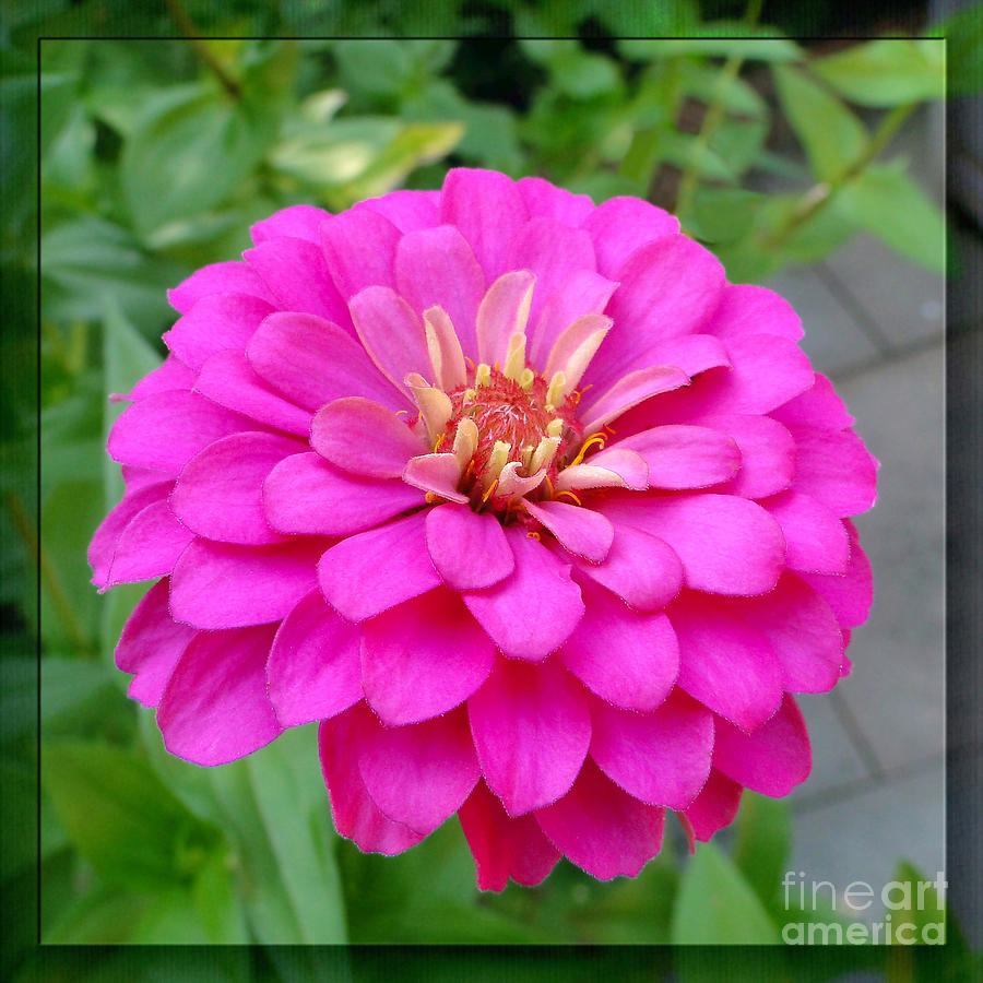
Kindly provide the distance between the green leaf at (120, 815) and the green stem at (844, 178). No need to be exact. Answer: 0.19 m.
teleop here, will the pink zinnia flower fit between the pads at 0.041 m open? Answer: No.
